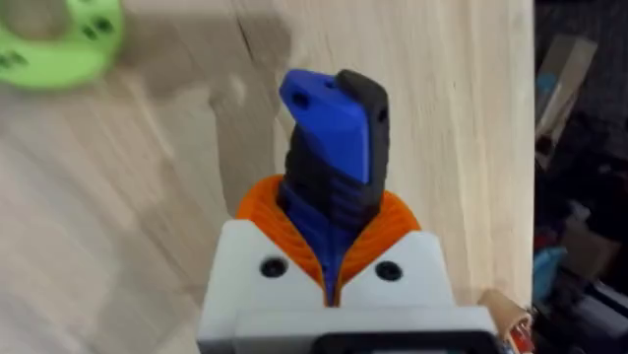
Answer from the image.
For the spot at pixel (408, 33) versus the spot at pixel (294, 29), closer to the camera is the spot at pixel (294, 29).
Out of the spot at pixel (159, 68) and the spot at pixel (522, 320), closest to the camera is the spot at pixel (159, 68).
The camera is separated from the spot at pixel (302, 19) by 280 millimeters.
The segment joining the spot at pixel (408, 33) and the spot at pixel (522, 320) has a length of 460 millimeters.
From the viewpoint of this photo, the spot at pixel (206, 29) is 254 millimeters away.
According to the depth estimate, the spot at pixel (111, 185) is 264 millimeters from the camera.
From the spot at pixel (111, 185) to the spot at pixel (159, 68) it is 92 millimeters.
